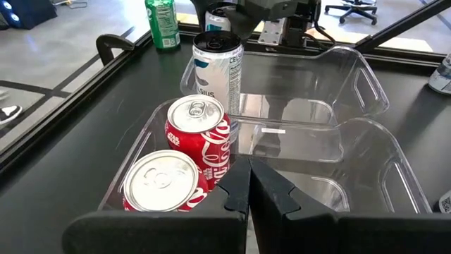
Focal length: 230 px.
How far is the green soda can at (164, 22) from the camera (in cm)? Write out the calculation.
Physical size ≈ 6.0 cm
Edges: (150, 25), (176, 21)
Size in the image = √((176 - 150)² + (25 - 21)²) = 26 px
Depth = focal length × physical size / size in the image = 230 × 6.0 / 26 = 53.1 cm
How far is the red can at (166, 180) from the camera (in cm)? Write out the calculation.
Physical size ≈ 6.0 cm
Edges: (124, 180), (206, 180)
Size in the image = 206 - 124 = 82 px
Depth = focal length × physical size / size in the image = 230 × 6.0 / 82 = 16.8 cm
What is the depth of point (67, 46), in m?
2.35
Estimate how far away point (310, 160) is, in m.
0.34
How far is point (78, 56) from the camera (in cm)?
220.2
